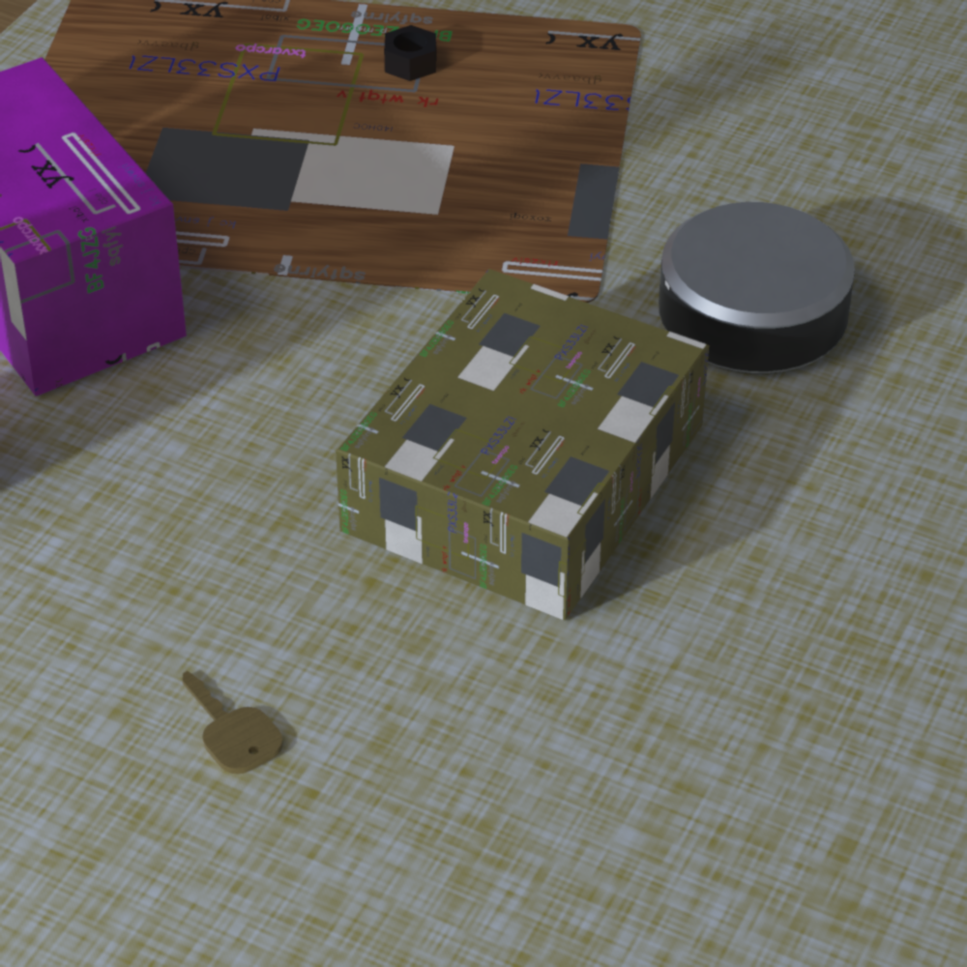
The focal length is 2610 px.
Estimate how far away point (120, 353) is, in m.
1.143
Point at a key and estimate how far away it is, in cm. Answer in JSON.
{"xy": [235, 732], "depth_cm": 99.4}
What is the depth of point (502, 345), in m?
1.087
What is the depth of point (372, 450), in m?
1.042
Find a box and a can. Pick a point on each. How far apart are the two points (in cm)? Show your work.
Box: pixel (77, 239), depth ≈ 108.9 cm
Can: pixel (757, 286), depth ≈ 113.3 cm
Gap in the image plane ≈ 28.9 cm
Depth gap = 113.3 − 108.9 = 4.4 cm
Straight-line distance = √(gap in the image plane² + depth gap²) = √(28.9² + 4.4²) = 29.2 cm
